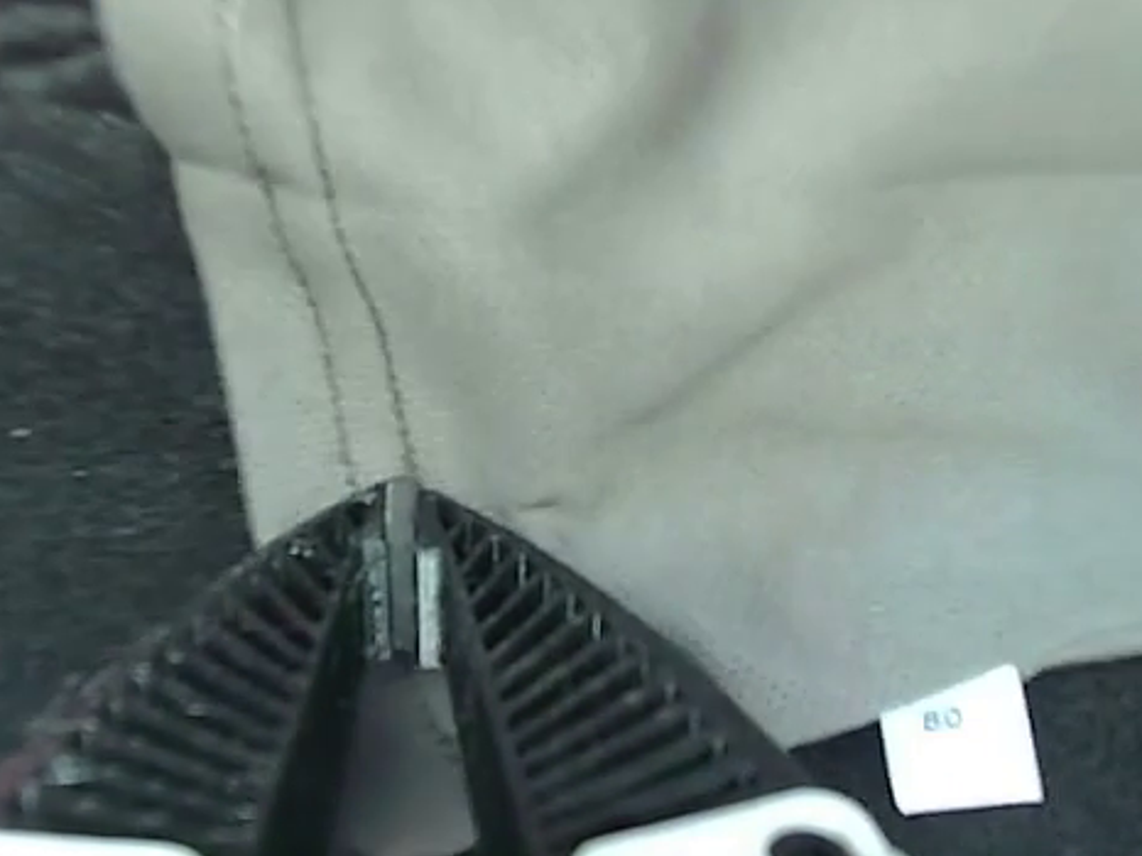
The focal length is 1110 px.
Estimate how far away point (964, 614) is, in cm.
15.3
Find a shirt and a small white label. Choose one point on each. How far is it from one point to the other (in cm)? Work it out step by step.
Shirt: pixel (729, 268), depth ≈ 14.2 cm
Small white label: pixel (949, 734), depth ≈ 16.3 cm
Difference in the image plane ≈ 7.5 cm
Depth difference = 16.3 − 14.2 = 2.1 cm
Straight-line distance = √(difference in the image plane² + depth difference²) = √(7.5² + 2.1²) = 7.8 cm
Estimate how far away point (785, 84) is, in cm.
13.8
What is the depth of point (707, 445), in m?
0.147
